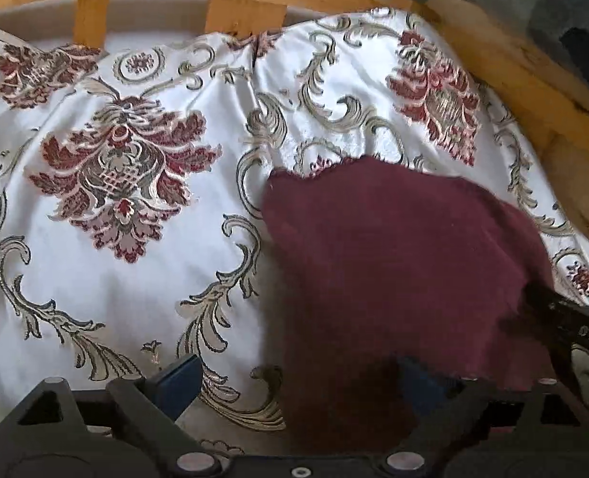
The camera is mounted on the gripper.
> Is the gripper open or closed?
The gripper is open.
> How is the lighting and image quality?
Dim lighting, slightly soft focus
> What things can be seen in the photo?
Maroon cloth, patterned white fabric, wooden frame, black gripper
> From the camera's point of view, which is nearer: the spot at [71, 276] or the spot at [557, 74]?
The spot at [71, 276]
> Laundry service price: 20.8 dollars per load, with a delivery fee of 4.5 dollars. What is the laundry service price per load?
The laundry service costs 20.8 dollars per load.
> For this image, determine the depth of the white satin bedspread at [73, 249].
About 0.237 m
